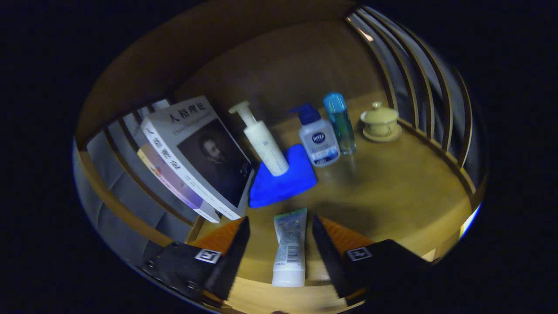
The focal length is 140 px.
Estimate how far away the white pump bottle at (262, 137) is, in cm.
26.2
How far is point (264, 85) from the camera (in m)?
0.266
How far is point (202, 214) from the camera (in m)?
0.247
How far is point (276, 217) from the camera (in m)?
0.214
